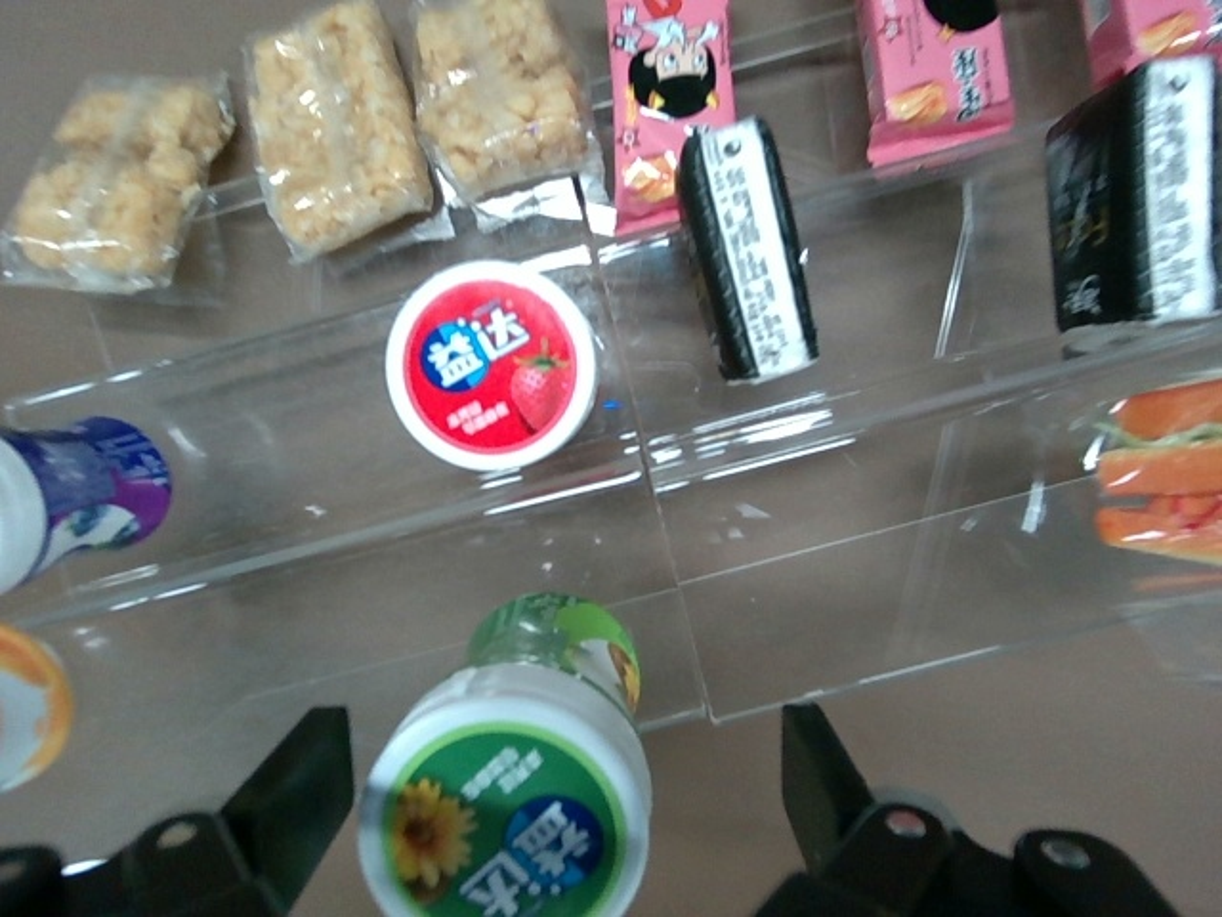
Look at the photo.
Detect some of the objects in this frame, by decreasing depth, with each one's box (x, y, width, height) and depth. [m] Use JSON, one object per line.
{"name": "clear plastic display rack", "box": [0, 0, 1222, 854], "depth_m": 0.359}
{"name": "packaged sandwich", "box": [246, 0, 187, 260], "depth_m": 0.311}
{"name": "packaged sandwich", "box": [0, 75, 235, 219], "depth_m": 0.305}
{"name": "packaged sandwich", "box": [411, 0, 190, 204], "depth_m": 0.300}
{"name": "pink snack packet", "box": [607, 0, 130, 235], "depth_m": 0.284}
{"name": "pink snack packet", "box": [857, 0, 157, 166], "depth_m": 0.282}
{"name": "black snack package", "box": [1046, 55, 176, 289], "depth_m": 0.212}
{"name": "black snack package", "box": [678, 118, 139, 264], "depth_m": 0.212}
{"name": "packaged sandwich", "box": [1094, 376, 128, 188], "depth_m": 0.191}
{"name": "red round gum container", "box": [386, 260, 212, 212], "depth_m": 0.191}

